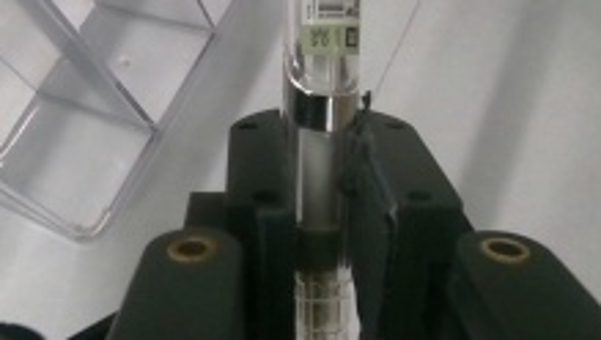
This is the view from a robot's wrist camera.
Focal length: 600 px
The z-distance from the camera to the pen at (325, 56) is 9.0 centimetres.
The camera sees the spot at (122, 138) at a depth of 19.9 centimetres.
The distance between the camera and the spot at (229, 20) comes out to 21.2 centimetres.
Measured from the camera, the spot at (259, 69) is 19.9 centimetres away.
